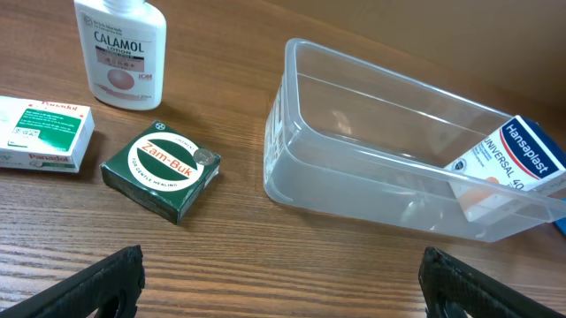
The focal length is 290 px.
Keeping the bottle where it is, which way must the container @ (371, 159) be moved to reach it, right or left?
Left.

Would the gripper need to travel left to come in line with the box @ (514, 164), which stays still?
No.

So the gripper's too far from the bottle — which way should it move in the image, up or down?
Up.

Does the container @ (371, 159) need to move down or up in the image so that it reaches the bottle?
Up.

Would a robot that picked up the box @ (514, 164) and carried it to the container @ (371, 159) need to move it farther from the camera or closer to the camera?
Closer.

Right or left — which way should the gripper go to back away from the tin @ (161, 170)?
Right.

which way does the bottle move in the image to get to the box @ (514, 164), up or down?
Down.

